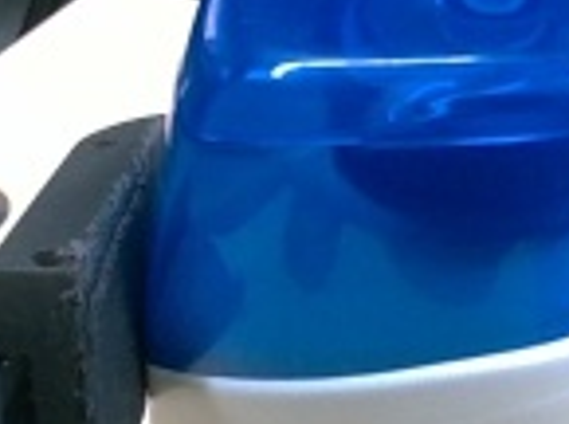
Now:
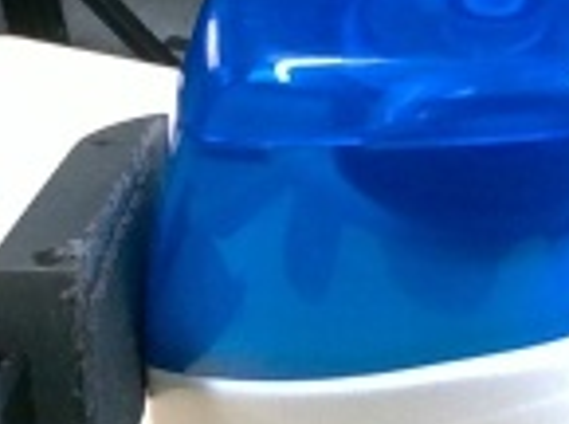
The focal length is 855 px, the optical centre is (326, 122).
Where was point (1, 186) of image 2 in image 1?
[126, 102]
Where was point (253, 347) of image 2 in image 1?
moved
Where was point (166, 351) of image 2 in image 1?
on the gripper
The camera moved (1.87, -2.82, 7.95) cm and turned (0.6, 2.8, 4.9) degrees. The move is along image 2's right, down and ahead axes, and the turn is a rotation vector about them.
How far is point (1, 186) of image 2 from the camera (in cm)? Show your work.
In image 1: (126, 102)
Lens distortion: small
Corrected for the turn = (126, 102) rotated by (-0.6, -2.8, -4.9) degrees = (81, 130)
Shift in x = 81 - 1 = 80 px
Pixels from centre = 81 - 326 = -245 px
Depth = (focal length × move right - pixels from centre × move ahead) / shift = (855 × 1.87 - (-245) × 7.95) / 80 = (1598.85 - (-1947.75)) / 80 = 3546.6 / 80 = 44.3 cm
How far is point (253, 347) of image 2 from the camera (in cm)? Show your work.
In image 1: it moved, so can't triangulate
Depth by eye ≈ 7.2 cm
